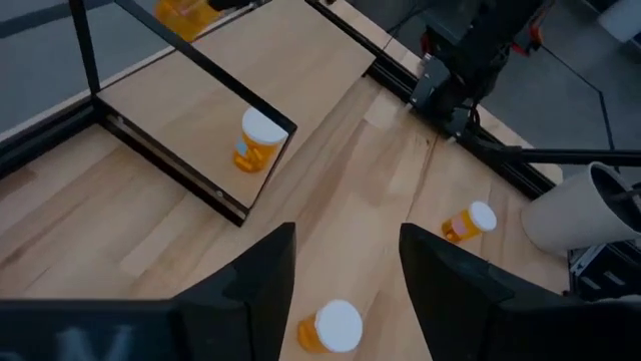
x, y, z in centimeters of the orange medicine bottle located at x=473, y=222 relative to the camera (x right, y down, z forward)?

(21.4, 5.4, 45.8)

